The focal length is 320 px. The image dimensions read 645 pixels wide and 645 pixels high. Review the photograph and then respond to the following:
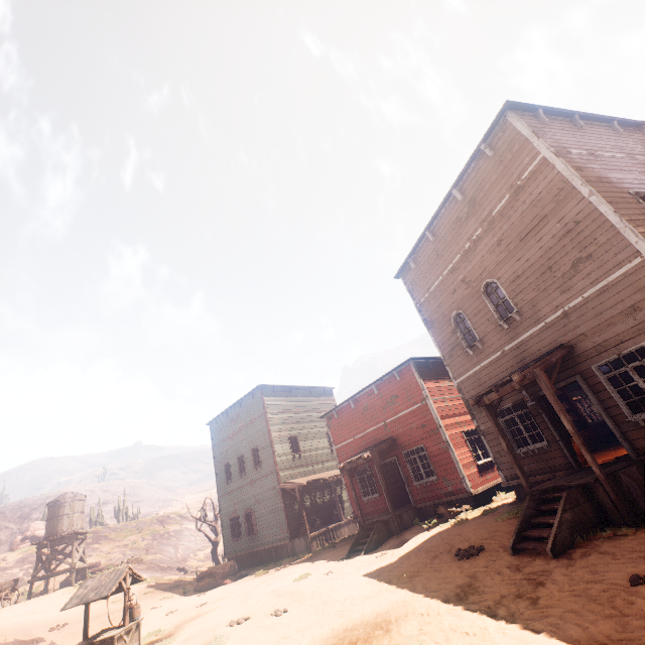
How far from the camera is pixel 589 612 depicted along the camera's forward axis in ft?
14.5

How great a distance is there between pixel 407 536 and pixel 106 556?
37.8m

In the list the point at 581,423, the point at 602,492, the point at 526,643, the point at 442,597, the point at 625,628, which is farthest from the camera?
the point at 581,423

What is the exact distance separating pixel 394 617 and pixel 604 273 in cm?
939

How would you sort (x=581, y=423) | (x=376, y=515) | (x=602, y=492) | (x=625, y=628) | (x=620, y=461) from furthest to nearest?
(x=376, y=515) > (x=581, y=423) > (x=620, y=461) > (x=602, y=492) > (x=625, y=628)

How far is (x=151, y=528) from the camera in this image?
142 ft

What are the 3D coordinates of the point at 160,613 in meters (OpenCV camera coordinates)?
(-7.69, 13.83, 15.34)

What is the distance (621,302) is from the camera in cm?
808

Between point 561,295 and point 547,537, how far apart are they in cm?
640

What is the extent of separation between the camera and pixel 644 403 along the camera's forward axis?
46.9ft

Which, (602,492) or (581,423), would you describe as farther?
(581,423)

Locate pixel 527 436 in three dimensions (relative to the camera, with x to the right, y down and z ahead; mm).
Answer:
(7005, 3907, 11016)

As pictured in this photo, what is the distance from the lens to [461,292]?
13.0m

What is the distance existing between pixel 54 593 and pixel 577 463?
33443 millimetres

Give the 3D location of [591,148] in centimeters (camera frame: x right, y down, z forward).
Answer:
(846, -547, 1016)

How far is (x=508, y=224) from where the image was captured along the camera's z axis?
10.7 m

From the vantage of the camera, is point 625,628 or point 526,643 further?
point 526,643

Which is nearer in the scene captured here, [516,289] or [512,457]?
[512,457]

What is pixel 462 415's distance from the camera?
16.0 m

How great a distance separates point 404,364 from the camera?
647 inches

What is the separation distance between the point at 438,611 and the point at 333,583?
581 cm

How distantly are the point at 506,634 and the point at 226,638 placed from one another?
736cm

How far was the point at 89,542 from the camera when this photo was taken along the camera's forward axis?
37.4 meters
